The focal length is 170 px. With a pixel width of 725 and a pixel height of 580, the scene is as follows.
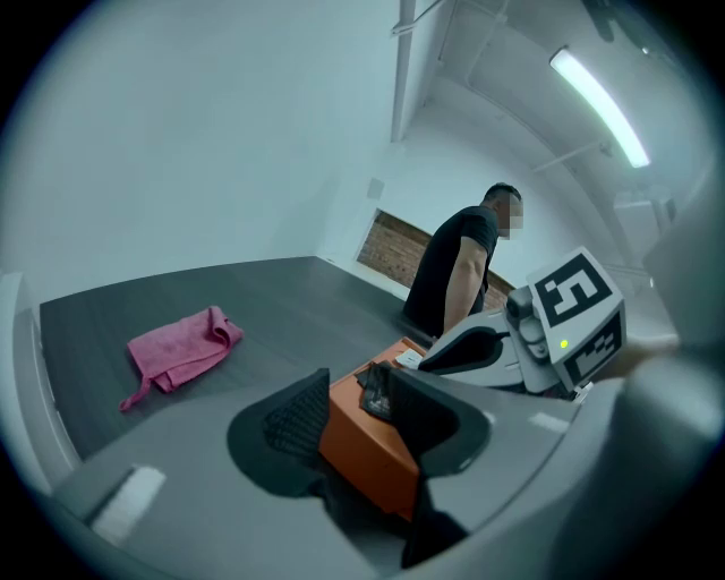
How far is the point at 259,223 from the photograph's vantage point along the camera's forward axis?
49.6cm

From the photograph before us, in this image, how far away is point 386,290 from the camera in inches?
45.42

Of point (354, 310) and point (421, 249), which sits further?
point (421, 249)

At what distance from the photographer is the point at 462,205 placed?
1.560 meters

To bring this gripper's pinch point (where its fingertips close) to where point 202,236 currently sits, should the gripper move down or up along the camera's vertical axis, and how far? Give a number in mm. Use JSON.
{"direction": "up", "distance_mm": 176}

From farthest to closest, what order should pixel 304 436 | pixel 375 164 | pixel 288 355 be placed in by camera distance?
pixel 375 164 → pixel 288 355 → pixel 304 436

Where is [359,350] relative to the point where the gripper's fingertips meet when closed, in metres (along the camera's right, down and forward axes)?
(-0.004, 0.086, 0.259)

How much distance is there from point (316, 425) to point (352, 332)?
35.3cm

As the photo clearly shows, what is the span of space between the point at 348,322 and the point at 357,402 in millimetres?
321

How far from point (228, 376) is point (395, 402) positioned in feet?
0.679

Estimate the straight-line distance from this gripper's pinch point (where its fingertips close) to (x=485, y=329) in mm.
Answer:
132

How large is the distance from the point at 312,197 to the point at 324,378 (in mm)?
802

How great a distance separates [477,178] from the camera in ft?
4.791

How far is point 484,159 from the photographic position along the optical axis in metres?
1.390

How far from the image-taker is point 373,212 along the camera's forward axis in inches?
66.27

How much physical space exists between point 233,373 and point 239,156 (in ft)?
1.467

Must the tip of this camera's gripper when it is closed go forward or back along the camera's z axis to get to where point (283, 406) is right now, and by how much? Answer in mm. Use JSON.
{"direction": "back", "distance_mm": 56}

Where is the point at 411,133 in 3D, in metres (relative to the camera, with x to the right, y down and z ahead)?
(0.587, -1.685, 1.437)

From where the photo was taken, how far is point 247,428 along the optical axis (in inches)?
1.50

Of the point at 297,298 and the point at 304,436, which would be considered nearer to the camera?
the point at 304,436

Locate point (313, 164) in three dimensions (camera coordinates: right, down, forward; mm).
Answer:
(-176, -491, 585)

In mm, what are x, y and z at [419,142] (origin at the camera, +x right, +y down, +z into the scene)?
(666, -1571, 1453)

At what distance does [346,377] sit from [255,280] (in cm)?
39.1

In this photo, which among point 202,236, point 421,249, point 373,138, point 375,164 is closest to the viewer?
point 202,236

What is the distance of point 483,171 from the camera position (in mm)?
1429

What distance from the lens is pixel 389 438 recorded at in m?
0.124

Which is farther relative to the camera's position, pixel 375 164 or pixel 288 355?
pixel 375 164
